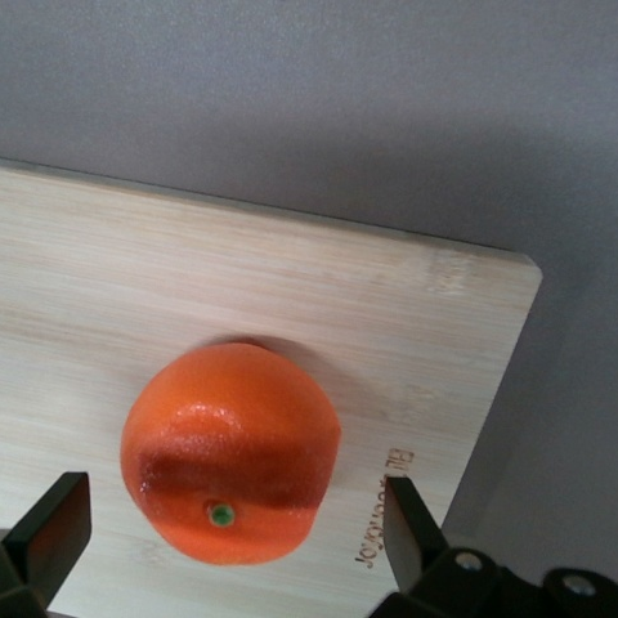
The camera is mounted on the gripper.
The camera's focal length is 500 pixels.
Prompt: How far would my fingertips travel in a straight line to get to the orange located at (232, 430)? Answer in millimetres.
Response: approximately 33 mm

